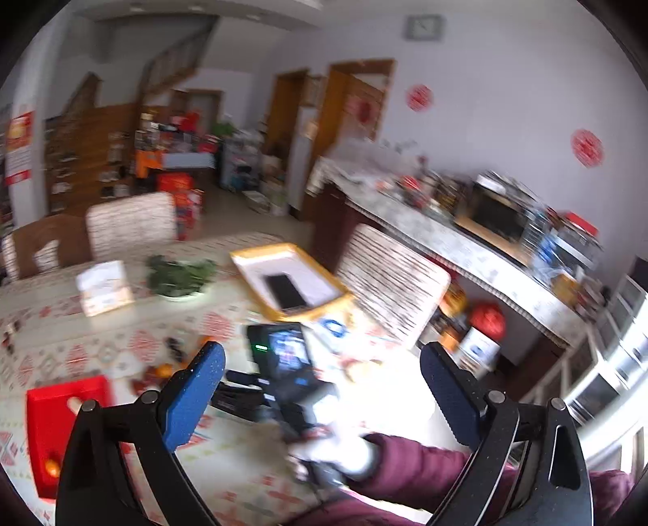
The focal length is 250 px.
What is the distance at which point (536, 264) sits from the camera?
0.960 m

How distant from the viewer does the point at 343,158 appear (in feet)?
6.223

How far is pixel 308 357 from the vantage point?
0.928ft

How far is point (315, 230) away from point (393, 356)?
1.749 metres

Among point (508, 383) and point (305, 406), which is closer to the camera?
point (305, 406)

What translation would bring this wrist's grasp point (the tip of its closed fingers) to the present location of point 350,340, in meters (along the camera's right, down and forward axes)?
(0.064, 0.127, 0.443)

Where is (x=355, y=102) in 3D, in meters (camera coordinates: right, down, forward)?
(0.401, -2.133, 2.565)

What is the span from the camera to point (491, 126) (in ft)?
4.180

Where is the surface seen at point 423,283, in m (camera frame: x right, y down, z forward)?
(0.325, 0.035, 0.767)

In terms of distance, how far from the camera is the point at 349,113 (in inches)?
105.30

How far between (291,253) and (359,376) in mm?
510

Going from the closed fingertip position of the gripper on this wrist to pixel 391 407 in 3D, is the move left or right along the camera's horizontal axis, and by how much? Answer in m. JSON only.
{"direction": "right", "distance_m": 0.136}

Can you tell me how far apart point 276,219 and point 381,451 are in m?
3.190

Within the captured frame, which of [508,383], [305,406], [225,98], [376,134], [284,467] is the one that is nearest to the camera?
[305,406]

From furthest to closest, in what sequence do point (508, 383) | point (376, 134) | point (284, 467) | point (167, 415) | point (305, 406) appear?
point (376, 134), point (508, 383), point (284, 467), point (305, 406), point (167, 415)

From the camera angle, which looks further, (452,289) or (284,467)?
(452,289)

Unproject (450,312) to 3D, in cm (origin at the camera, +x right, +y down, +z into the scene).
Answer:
(86.4, 26.6, 151.7)

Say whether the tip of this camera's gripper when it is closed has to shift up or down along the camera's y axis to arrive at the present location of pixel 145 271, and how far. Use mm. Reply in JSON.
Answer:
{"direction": "up", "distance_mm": 38}

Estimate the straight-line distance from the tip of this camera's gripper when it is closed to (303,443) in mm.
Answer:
182

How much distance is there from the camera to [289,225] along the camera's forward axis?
3092 millimetres

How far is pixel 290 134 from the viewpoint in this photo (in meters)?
3.353

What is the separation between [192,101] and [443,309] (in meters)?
5.105

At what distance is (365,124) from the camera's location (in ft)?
8.565

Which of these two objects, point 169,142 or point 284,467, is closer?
point 284,467

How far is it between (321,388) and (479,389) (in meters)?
0.208

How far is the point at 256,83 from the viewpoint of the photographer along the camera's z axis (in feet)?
11.871

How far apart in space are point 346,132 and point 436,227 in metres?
2.134
